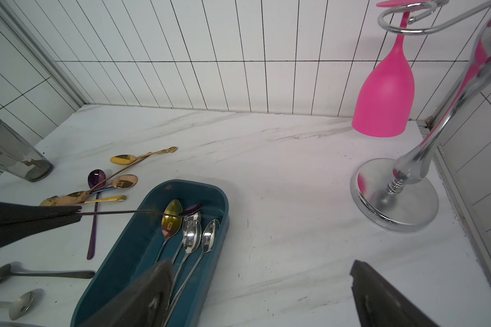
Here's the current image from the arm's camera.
### In which lateral direction, left or right, does the silver spoon at pixel [211, 229] sit relative to the gripper? Tell me briefly.
The silver spoon at pixel [211, 229]? left.

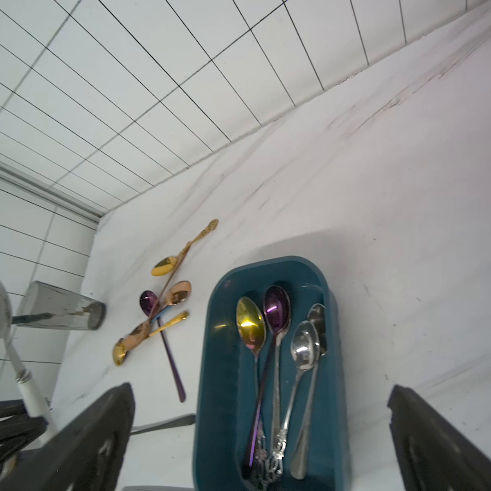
### In which lateral direction, left or right, does the silver-bowled spoon at pixel [305, 345] sit relative to the gripper? Tell me briefly.
The silver-bowled spoon at pixel [305, 345]? right.

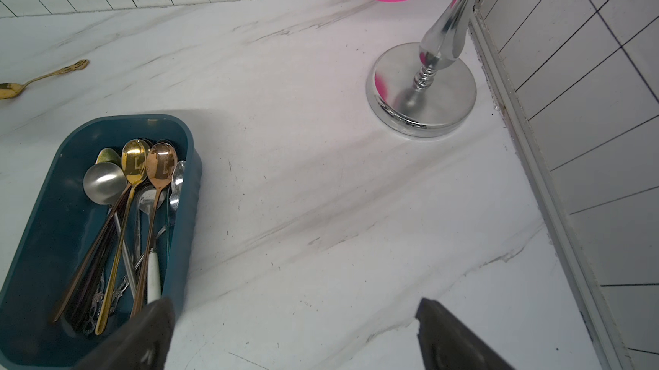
### In which lateral direction, left or right, does the dark teal storage box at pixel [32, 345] sit relative to the gripper? Tell me briefly.
The dark teal storage box? left.

